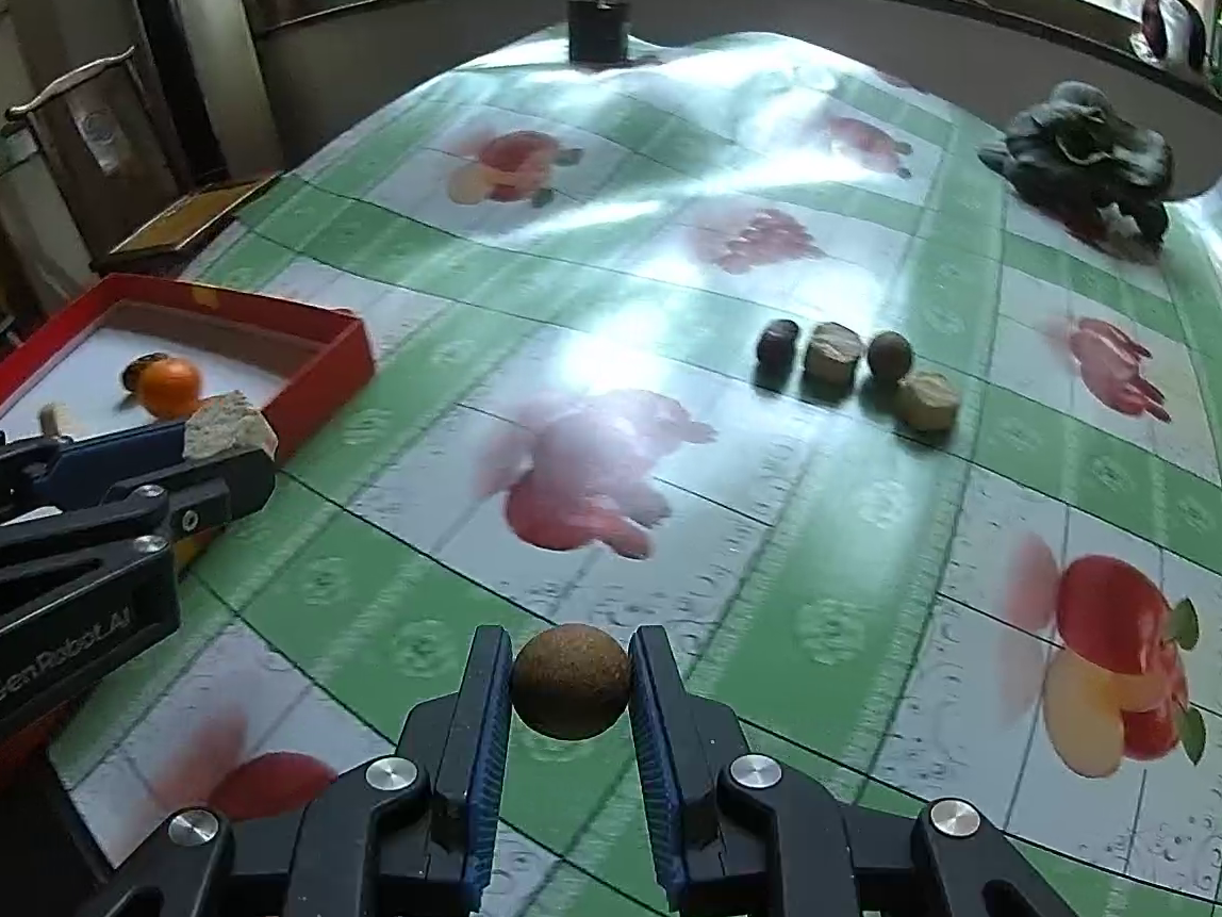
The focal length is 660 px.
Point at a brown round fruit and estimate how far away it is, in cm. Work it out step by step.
Pixel: (572, 669)
Opposite edges: (571, 624), (571, 739)
Size in the image = 739 - 624 = 115 px
True size ~ 2.1 cm
Depth = focal length * true size / size in the image = 660 * 2.1 / 115 = 12.1 cm
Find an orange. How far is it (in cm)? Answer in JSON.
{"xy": [169, 386], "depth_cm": 27.1}
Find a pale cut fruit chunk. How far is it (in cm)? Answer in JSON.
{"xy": [1080, 713], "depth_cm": 14.9}
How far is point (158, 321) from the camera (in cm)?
36.5
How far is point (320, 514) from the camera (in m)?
0.244
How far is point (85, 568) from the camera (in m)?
0.097
